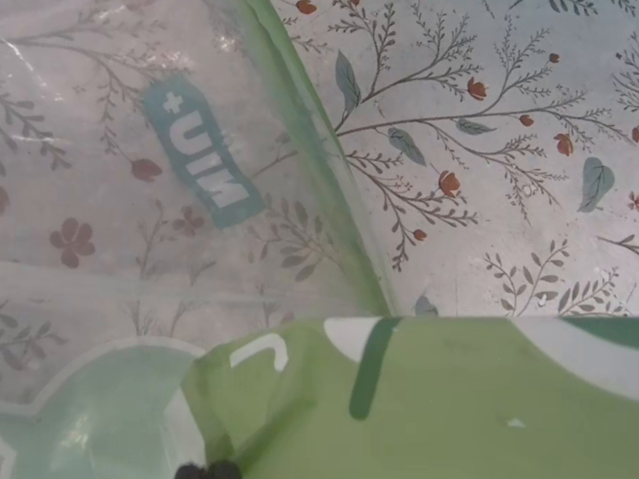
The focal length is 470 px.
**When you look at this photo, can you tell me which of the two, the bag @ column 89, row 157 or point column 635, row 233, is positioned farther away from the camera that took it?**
The farther one is point column 635, row 233.

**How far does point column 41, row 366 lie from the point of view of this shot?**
5.7 inches.

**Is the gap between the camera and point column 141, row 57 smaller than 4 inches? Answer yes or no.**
No

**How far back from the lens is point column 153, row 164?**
Close to 6.9 inches.

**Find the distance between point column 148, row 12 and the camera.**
It's about 7.2 inches away.

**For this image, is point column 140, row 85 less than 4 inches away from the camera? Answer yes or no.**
No

